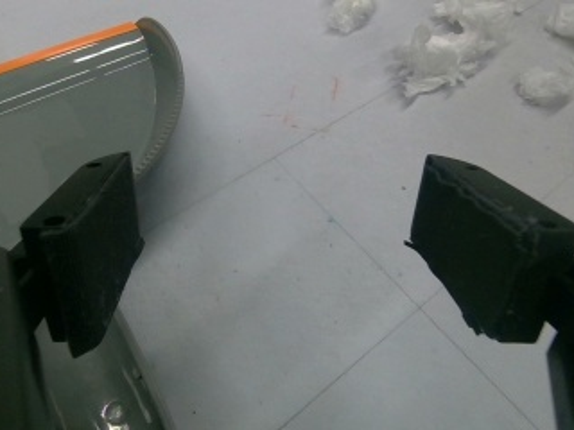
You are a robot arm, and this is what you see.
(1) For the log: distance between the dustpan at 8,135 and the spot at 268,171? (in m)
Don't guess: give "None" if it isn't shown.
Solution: The estimated distance from the spot at 268,171 to the dustpan at 8,135 is 0.133 m.
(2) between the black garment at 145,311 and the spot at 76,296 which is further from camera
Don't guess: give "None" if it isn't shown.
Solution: None
